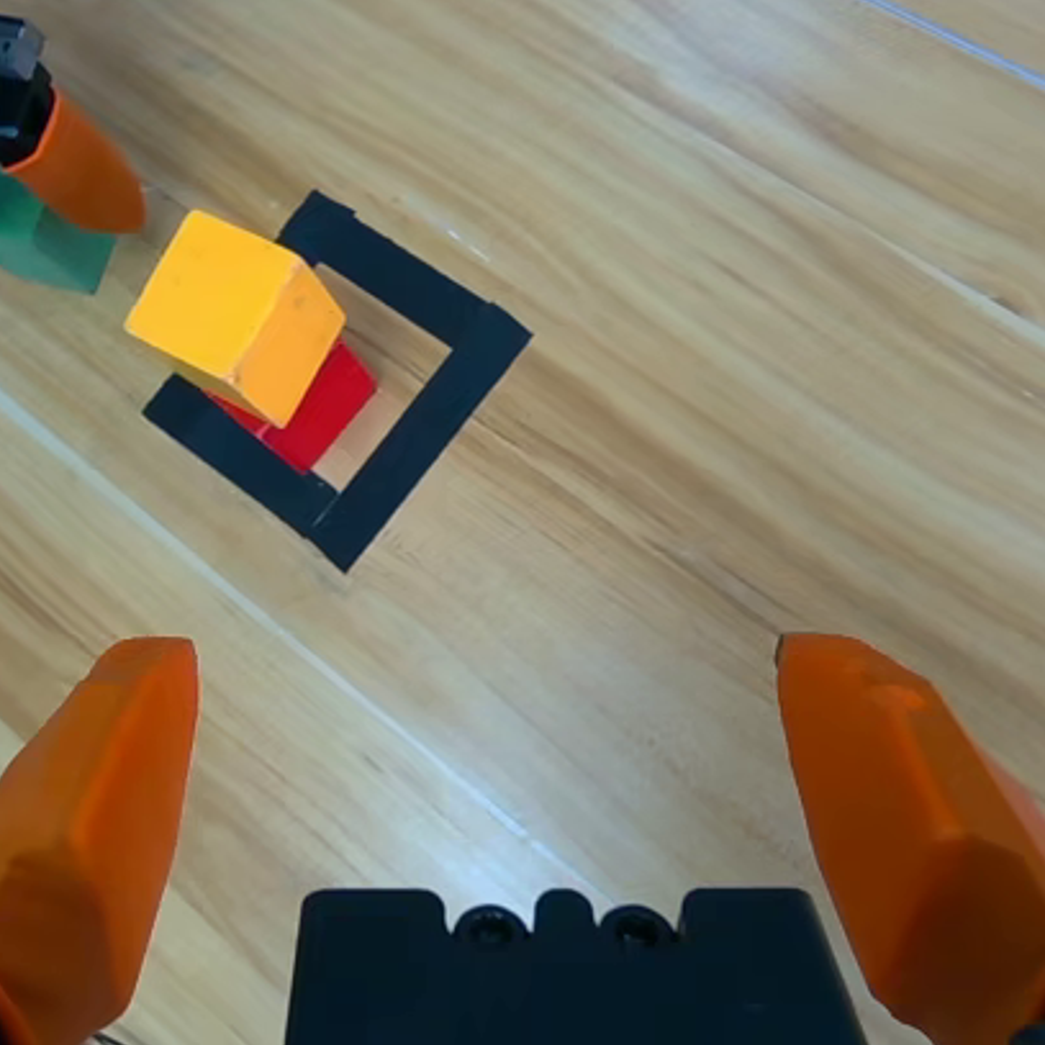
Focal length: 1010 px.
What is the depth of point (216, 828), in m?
0.338
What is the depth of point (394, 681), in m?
0.331
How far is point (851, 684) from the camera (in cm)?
12.3
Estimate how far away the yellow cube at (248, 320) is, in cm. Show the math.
Physical size ≈ 5.3 cm
Edge pixels: (158, 268), (322, 364)
Apparent size = √((322 − 158)² + (364 − 268)²) = 190 px
Distance = focal length × physical size ÷ apparent size = 1010 × 5.3 ÷ 190 = 28.2 cm
